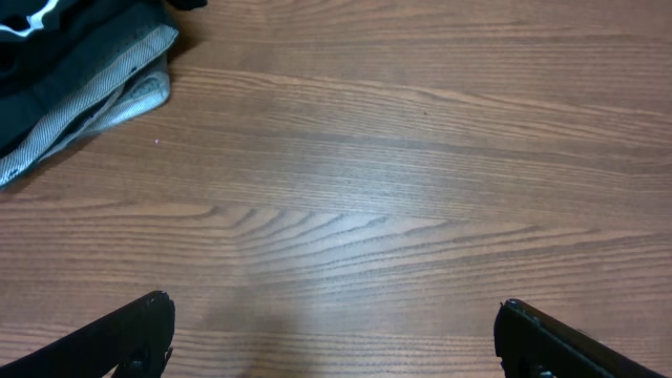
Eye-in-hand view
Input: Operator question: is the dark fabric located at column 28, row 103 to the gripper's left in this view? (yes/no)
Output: yes
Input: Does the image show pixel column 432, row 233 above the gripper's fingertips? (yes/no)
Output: yes
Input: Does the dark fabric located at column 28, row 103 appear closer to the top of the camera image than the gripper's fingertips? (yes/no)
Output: yes
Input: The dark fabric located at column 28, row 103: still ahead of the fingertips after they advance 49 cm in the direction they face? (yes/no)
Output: no
